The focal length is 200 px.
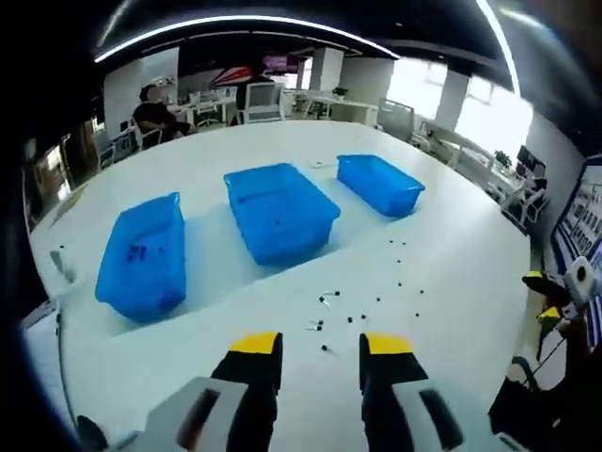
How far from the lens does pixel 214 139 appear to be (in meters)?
0.59

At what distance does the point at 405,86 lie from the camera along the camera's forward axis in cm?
326.6

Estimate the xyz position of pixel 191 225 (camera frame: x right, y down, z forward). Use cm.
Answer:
(-19.9, -3.1, 27.2)

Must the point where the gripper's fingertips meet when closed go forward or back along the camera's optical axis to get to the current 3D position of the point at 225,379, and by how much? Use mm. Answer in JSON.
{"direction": "back", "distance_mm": 64}

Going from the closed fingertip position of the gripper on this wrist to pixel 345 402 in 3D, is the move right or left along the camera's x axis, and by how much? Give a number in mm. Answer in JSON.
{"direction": "right", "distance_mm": 30}

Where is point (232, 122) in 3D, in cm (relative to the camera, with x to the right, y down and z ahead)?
(-112.8, -166.3, 215.6)

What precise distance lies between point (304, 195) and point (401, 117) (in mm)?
2160

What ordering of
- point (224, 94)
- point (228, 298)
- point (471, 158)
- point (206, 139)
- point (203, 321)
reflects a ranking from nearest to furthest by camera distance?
point (203, 321) < point (228, 298) < point (206, 139) < point (471, 158) < point (224, 94)

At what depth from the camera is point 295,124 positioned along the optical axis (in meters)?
0.80

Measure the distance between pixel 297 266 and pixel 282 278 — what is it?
0.082 ft

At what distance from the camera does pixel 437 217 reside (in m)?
0.38

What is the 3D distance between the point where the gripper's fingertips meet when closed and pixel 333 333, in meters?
0.08

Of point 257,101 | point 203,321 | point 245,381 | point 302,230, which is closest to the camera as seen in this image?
point 245,381

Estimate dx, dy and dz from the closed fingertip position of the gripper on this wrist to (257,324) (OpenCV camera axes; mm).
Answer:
(-57, 30, 61)

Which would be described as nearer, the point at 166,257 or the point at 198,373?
the point at 198,373

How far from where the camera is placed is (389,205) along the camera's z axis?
32.7cm

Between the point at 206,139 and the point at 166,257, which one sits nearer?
the point at 166,257

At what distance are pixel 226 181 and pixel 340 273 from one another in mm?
215

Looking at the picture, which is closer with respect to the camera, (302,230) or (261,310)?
(261,310)

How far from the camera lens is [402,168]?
558mm

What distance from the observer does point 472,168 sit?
140.5cm

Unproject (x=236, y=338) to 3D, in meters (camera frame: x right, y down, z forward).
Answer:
(-0.079, 0.093, 0.171)

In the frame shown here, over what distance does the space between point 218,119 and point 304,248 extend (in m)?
4.71

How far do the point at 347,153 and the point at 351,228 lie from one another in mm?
362

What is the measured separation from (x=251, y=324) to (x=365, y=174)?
1.016 feet

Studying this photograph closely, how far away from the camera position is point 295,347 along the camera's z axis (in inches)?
6.84

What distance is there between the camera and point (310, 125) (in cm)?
81.7
